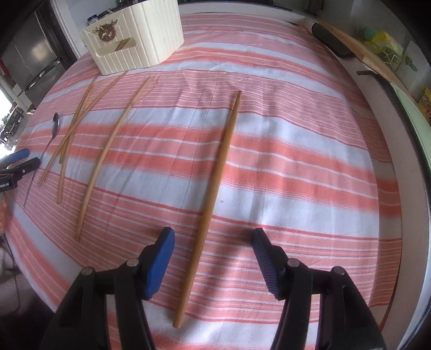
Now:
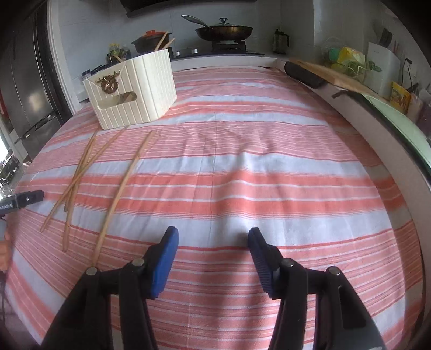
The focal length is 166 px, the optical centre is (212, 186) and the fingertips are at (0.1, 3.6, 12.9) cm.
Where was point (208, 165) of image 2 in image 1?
[199, 120]
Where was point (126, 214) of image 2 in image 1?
[113, 167]
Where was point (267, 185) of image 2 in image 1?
[256, 152]
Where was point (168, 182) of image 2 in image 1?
[155, 135]
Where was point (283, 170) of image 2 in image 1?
[280, 137]
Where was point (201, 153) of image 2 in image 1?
[194, 105]
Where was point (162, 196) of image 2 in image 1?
[147, 149]
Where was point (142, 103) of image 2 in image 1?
[142, 49]
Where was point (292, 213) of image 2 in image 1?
[275, 189]
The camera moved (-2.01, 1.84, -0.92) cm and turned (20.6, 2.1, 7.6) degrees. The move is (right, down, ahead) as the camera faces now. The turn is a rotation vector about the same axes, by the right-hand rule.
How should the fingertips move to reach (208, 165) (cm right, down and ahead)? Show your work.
Match in image 1: (199, 120)
Lens distortion: too large to triangulate
Depth ≈ 18.3 cm
Right of the camera = (x - centre x) · depth / focal length = (208 - 212) · 18.3 / 166 = -0.4 cm
Down from the camera = (y - centre y) · depth / focal length = (165 - 186) · 18.3 / 166 = -2.3 cm
Offset = (right, down, depth) - fingertips = (-0.4, -2.3, 18.3) - (0.1, 3.6, 12.9) = (-0.5, -5.9, 5.4) cm
Is that point where the fingertips would close? no
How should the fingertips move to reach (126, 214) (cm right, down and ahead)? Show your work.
Match in image 1: (113, 167)
Lens distortion: too large to triangulate
Depth ≈ 15.0 cm
Right of the camera ≈ -8.7 cm
Down from the camera ≈ 2.9 cm
Offset = (right, down, depth) - fingertips = (-8.7, 2.9, 15.0) - (0.1, 3.6, 12.9) = (-8.8, -0.7, 2.1) cm
Is that point where the fingertips would close? no
